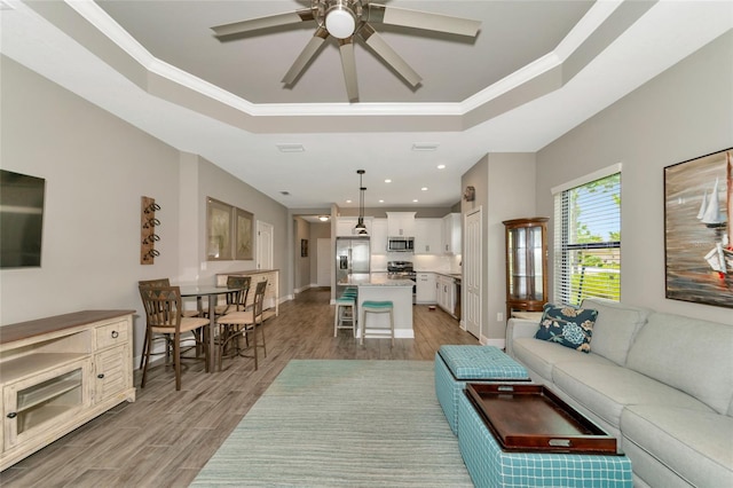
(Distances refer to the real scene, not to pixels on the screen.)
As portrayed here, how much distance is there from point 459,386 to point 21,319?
334cm

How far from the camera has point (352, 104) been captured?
11.6 feet

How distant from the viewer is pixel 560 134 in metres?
3.71

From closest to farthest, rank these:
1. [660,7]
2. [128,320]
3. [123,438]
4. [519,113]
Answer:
[660,7], [123,438], [128,320], [519,113]

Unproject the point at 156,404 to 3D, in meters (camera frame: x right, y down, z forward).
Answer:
(-1.87, 1.43, 2.67)

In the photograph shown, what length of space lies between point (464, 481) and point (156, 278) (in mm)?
3988

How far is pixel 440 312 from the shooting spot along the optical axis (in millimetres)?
7027

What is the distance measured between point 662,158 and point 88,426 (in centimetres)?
499

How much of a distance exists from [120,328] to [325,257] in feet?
32.2

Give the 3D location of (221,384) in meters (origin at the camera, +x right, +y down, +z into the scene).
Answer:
(-1.49, 1.45, 3.09)

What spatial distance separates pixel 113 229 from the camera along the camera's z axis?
3.21m

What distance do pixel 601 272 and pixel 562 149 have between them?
1.57 m

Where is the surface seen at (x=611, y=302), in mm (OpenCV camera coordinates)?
(2237, 540, 2744)

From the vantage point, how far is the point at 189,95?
3076mm

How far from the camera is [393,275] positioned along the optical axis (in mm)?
7512

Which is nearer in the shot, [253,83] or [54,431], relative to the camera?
[54,431]

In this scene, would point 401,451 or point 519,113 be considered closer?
point 401,451

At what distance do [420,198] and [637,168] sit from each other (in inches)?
210

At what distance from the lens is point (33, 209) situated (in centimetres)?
238

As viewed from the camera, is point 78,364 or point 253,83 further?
point 253,83

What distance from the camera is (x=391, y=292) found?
478 cm

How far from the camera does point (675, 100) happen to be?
2287 mm

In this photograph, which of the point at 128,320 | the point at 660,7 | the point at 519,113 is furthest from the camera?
the point at 519,113
